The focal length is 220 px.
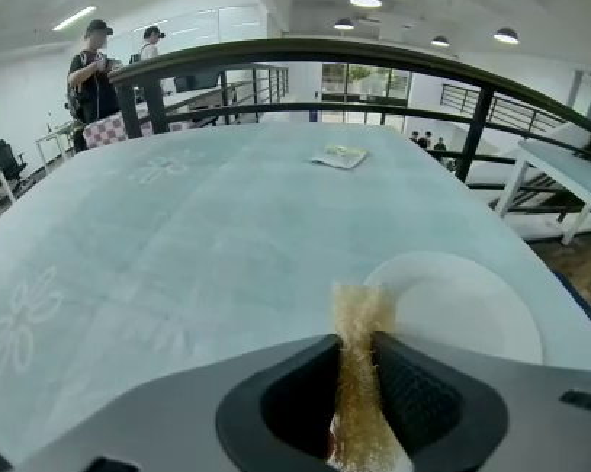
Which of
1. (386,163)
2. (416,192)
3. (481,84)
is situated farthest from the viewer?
(481,84)

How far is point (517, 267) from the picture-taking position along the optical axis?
6.09 inches

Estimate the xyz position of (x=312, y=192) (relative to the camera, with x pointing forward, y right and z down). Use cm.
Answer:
(29.6, 2.3, -6.0)

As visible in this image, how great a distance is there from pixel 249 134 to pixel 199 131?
18.8cm

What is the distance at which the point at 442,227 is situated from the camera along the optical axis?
0.714ft

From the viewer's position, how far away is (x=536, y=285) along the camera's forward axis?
133mm

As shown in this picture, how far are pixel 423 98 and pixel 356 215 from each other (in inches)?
276.12

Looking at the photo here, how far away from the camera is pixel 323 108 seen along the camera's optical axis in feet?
2.420

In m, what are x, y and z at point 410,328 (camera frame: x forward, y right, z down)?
(0.136, 0.079, 0.069)

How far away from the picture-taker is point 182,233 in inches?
9.88

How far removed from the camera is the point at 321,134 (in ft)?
1.676

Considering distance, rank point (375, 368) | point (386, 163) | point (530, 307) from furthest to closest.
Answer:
point (386, 163) → point (530, 307) → point (375, 368)

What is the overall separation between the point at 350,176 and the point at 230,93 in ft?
7.201

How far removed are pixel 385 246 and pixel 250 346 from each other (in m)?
0.151

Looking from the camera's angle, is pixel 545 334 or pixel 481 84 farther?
pixel 481 84

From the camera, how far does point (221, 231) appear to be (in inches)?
9.65

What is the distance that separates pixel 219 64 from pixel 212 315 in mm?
821

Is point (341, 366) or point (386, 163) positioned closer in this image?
point (341, 366)

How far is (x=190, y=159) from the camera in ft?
1.425

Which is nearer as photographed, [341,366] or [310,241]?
[341,366]

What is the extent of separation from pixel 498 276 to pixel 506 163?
1141 millimetres

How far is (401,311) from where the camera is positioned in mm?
147

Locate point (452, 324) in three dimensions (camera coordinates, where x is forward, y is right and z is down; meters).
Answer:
(0.130, 0.114, 0.070)
